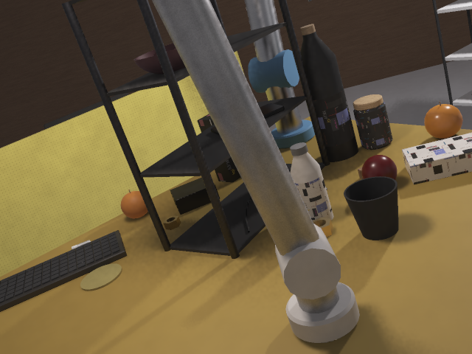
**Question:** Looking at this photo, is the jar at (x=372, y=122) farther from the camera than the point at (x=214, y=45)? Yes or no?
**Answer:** yes

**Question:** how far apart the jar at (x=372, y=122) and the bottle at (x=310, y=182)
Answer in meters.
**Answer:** 0.333 meters

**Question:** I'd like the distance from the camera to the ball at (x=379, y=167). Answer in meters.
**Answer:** 0.974 meters

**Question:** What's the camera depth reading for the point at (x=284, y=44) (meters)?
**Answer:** 4.557 meters

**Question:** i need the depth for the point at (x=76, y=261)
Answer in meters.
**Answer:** 1.115 meters

